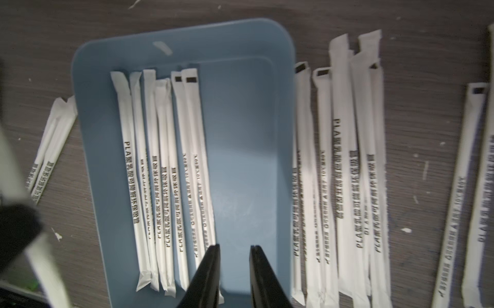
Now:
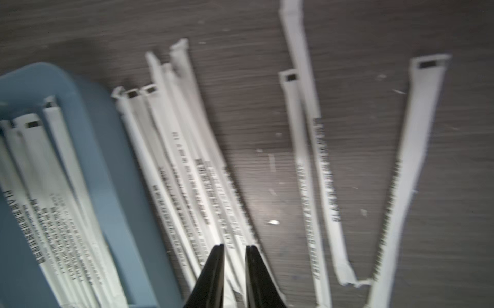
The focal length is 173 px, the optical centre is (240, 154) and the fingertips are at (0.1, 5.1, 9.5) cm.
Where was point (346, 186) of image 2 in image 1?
out of view
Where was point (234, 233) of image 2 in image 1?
[366, 232]
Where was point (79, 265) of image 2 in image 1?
[183, 234]
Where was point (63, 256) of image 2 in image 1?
[165, 221]
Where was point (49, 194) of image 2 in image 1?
[183, 154]
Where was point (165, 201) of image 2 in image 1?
[303, 186]
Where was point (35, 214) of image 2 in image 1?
[149, 171]
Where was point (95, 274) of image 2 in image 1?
[204, 246]
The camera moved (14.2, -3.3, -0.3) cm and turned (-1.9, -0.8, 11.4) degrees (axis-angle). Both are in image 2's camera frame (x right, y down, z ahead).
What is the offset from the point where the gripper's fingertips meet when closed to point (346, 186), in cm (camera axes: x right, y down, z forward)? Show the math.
Same point in image 1: out of view, so can't triangulate
Depth by eye ≈ 15.4 cm
Right of the camera ≈ 9.5 cm
Down from the camera ≈ 2.6 cm
From the fingertips = (right, down, depth) − fingertips = (9.5, 2.6, 15.4) − (0.1, 5.1, 9.5) = (9.4, -2.5, 5.9) cm
Between the fingers? no
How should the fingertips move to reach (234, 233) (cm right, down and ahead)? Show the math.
Same point in image 1: (366, 232)
Lens distortion: small
With the camera's turn undone = (366, 232) rotated by (1.9, 0.8, -11.4) degrees = (381, 200)
Disparity in x = 381 − 234 = 147 px
Pixels from centre = 381 − 240 = 141 px
Depth = (focal length × move right − pixels from centre × move ahead) / disparity = (173 × 14.2 − 141 × (-0.3)) / 147 = (2456.6 − (-42.3)) / 147 = 2498.9 / 147 = 17.0 cm
Right of the camera ≈ -0.6 cm
Down from the camera ≈ 7.2 cm
From the fingertips = (right, down, depth) − fingertips = (-0.6, 7.2, 17.0) − (0.1, 5.1, 9.5) = (-0.7, 2.1, 7.5) cm
Between the fingers? no
